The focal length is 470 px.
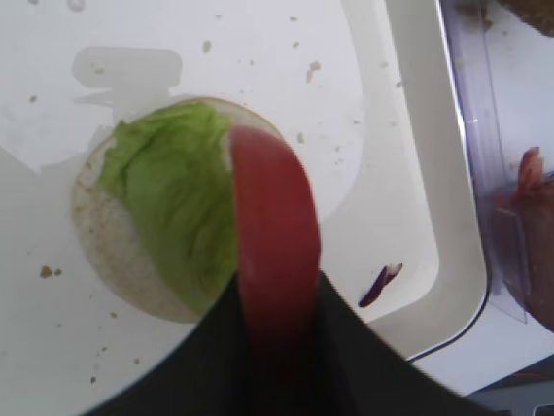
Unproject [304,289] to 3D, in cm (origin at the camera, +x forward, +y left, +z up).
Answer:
(10.0, -0.6, -1.7)

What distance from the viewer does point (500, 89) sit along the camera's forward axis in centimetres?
22.0

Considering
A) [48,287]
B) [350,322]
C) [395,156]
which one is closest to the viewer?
[350,322]

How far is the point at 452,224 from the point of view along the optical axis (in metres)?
0.219

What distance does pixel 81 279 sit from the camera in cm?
19.3

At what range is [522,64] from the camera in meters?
0.220

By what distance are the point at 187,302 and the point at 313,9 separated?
0.413 feet

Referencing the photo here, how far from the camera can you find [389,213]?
222 mm

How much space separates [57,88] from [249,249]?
0.389 ft

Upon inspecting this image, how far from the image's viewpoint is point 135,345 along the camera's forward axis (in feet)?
0.676

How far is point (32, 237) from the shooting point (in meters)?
0.184

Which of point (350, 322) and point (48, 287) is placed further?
point (48, 287)

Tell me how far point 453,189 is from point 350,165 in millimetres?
46

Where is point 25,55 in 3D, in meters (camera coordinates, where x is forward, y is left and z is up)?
(0.167, 0.088, 0.053)

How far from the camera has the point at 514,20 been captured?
213 millimetres

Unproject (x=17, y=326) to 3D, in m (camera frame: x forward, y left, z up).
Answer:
(0.191, 0.102, -0.047)

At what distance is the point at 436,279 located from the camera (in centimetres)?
23.8

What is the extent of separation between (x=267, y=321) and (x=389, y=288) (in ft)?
0.485

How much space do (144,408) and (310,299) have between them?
1.73 inches

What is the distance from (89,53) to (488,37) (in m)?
0.168

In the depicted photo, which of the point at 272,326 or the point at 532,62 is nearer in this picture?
the point at 272,326

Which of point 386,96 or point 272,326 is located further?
point 386,96

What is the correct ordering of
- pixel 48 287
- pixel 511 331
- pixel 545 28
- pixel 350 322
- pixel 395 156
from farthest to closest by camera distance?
1. pixel 511 331
2. pixel 395 156
3. pixel 48 287
4. pixel 545 28
5. pixel 350 322
